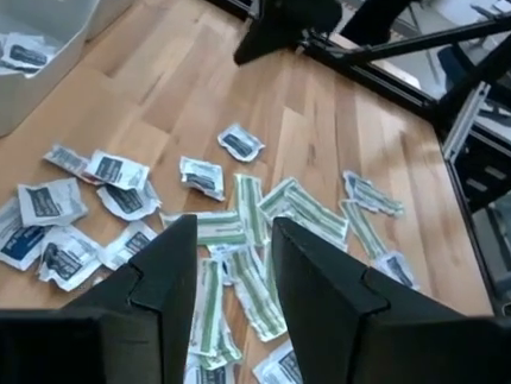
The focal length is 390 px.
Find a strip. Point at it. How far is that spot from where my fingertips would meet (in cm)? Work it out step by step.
Where the fingertips would meet: at (240, 240), depth ≈ 11.0 cm
Strip: at (361, 227), depth ≈ 46.7 cm
Forward = object depth − fingertip depth = 46.7 − 11.0 = 35.7 cm
Right of the fingertips ≈ 18.1 cm
Down from the fingertips ≈ 4.7 cm
Distance = √(forward² + right² + down²) = √(35.7² + 18.1² + 4.7²) = 40.3 cm
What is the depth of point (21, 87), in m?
0.318
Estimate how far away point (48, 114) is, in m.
0.385
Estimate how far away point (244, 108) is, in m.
0.530
